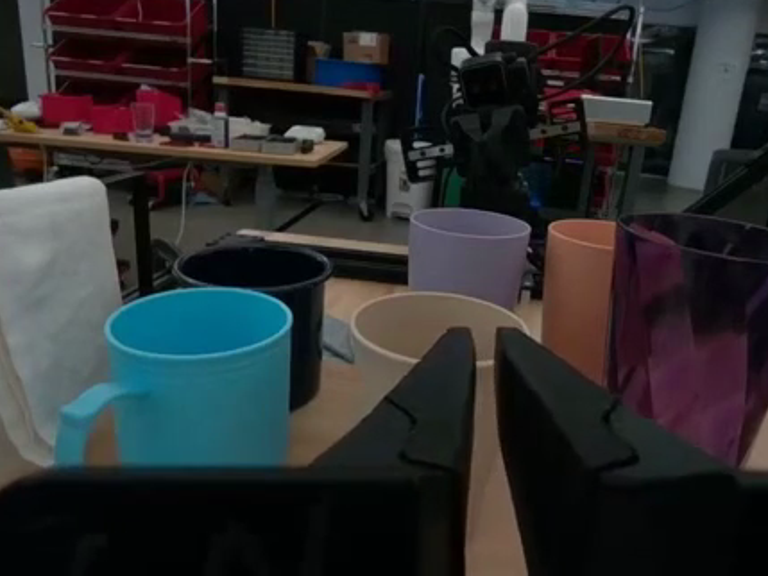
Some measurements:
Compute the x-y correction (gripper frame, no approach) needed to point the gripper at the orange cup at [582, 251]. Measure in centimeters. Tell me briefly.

You'd move 7.5 centimeters to the right and 5.9 centimeters down.

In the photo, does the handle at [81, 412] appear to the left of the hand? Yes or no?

Yes.

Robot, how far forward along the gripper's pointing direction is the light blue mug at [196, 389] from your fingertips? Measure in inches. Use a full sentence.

In the pointing direction, the distance still to close between the jaws and the light blue mug at [196, 389] is 4.9 inches.

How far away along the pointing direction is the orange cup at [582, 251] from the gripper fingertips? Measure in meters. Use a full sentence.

The orange cup at [582, 251] lies ahead of the gripper tips, along the gripper axis, by 0.235 meters.

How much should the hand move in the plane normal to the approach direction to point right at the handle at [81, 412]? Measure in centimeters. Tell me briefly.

You'd move 15.3 centimeters to the left and 8.0 centimeters down.

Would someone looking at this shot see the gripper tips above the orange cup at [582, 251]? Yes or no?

No.

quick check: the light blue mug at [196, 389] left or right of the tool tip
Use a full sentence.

Relative to the gripper, the light blue mug at [196, 389] is on the left.

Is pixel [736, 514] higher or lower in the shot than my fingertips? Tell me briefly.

Pixel [736, 514] is lower in the shot.

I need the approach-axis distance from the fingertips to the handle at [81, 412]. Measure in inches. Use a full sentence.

The axial distance from the jaws to the handle at [81, 412] is 3.8 inches.

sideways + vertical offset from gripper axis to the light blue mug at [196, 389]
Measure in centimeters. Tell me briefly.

Move 11.9 centimeters to the left and 8.6 centimeters down.

